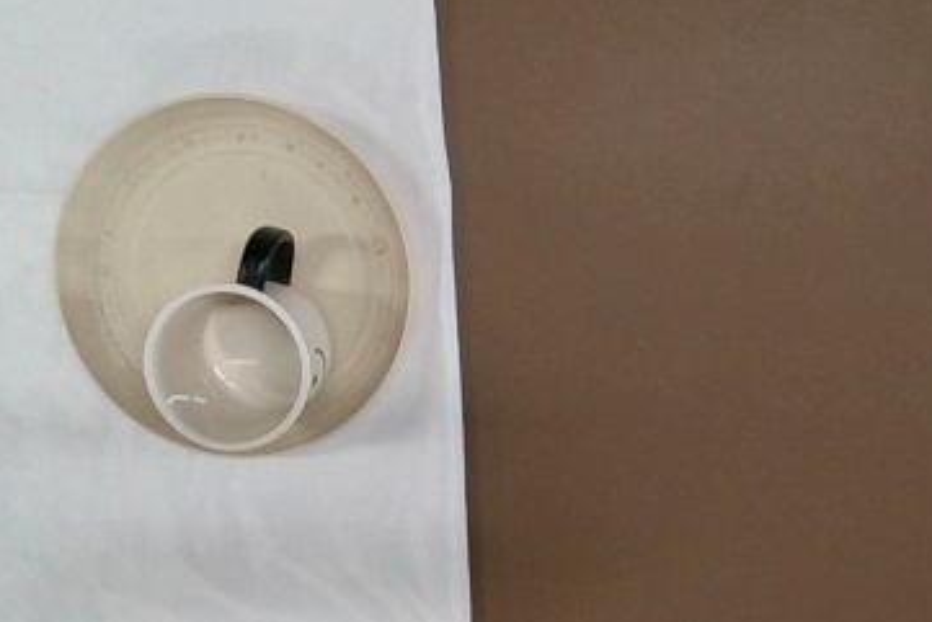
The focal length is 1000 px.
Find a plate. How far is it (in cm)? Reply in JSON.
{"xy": [161, 212], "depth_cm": 62.5}
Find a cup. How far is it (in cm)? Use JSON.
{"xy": [236, 354], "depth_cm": 64.2}
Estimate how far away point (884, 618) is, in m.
0.681
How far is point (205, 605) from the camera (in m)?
0.685
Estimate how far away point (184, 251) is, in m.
0.631
